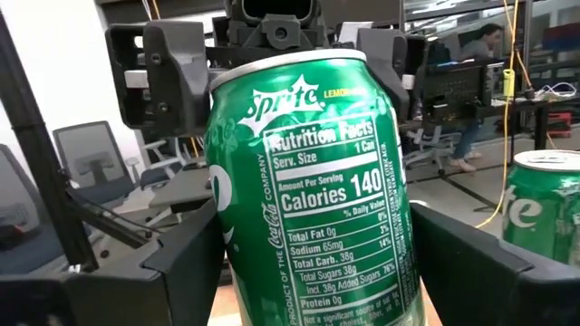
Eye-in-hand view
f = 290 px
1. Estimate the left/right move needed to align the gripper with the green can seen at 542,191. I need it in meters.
Probably 0.17 meters to the right.
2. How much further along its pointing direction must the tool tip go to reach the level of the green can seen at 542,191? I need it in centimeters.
Roughly 10 centimeters ahead of the tips.
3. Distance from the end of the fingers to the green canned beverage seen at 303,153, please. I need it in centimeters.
roughly 4 centimeters
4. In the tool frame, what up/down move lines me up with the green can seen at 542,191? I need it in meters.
Shift 0.04 meters down.
